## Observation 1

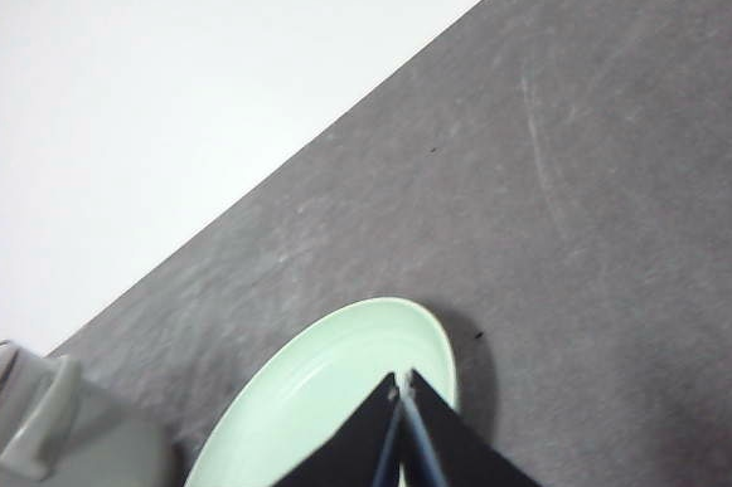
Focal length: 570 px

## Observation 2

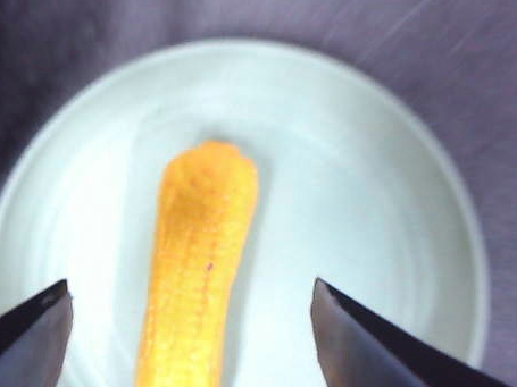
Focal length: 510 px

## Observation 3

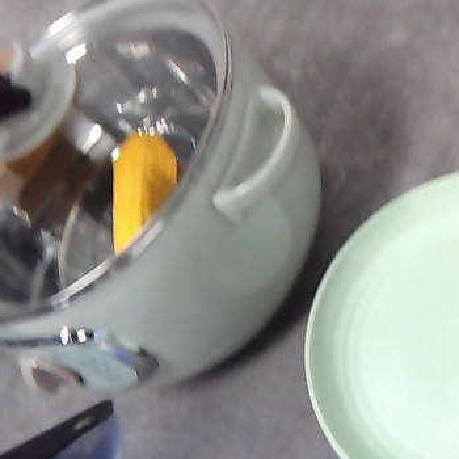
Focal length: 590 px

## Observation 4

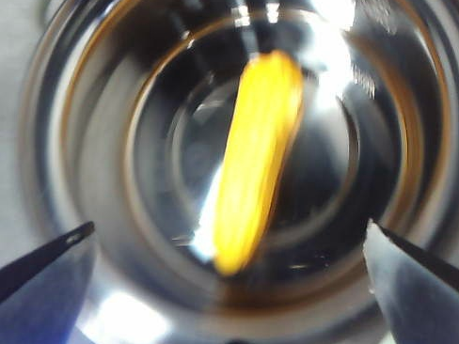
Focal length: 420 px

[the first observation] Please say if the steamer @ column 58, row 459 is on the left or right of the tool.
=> For the steamer @ column 58, row 459, it's left.
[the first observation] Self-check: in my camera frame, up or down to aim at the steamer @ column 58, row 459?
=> That's a move down.
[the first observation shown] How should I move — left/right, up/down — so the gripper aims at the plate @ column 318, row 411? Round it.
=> The move is 0.05 m to the left and 0.13 m down.
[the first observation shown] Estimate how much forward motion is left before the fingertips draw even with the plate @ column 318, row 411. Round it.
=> 0.18 m forward.
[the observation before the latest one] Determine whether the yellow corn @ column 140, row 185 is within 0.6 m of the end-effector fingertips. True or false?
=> true
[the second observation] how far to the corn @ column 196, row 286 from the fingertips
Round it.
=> Distance is 0.06 m.
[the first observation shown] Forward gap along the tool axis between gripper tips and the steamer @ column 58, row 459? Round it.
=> Roughly 0.14 m.
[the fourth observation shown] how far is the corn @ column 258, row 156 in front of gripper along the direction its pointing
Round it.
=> I'd say 0.11 m.
